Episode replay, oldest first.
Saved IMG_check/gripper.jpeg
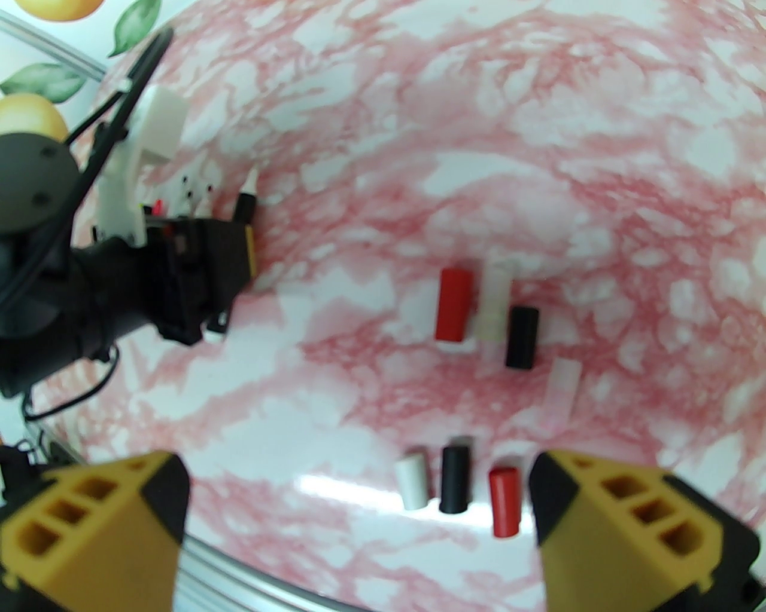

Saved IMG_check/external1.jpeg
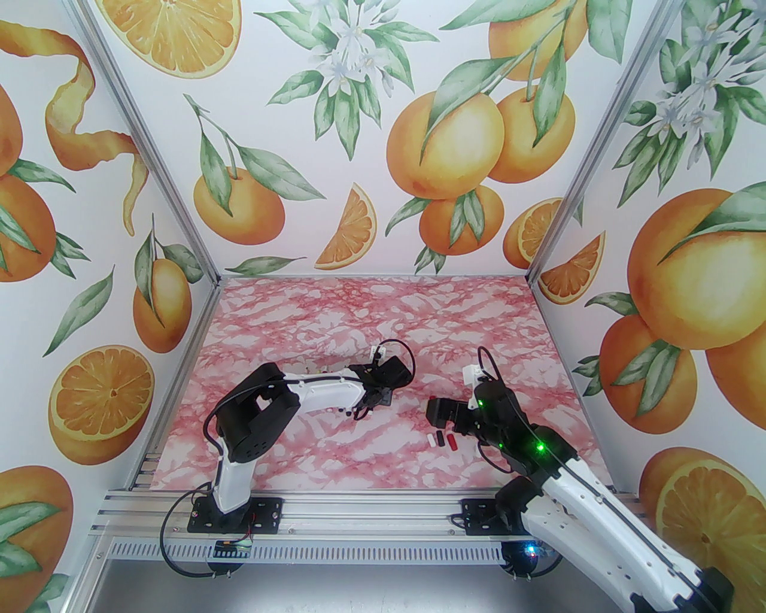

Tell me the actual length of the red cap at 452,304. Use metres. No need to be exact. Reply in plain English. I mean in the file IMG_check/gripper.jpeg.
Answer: From one end to the other, the red cap at 452,304 is roughly 0.04 m.
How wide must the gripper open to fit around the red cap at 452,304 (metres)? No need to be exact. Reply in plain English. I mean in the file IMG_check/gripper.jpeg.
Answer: The span of the red cap at 452,304 from edge to edge is 0.02 m.
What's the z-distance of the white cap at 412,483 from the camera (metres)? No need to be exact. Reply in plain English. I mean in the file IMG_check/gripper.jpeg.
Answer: The distance between the lens and the white cap at 412,483 is 0.19 m.
